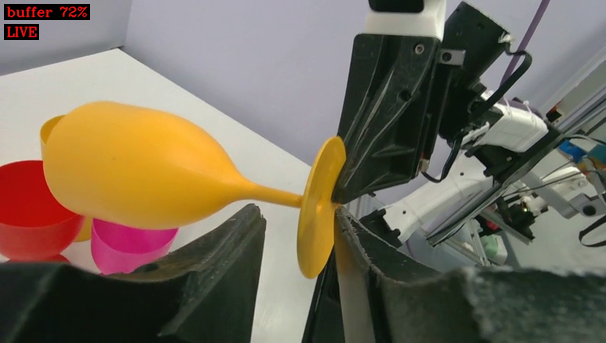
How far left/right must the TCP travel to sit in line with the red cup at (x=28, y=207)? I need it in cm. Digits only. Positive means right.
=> -29.1
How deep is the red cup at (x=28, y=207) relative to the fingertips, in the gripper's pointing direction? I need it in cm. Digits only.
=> 9.3
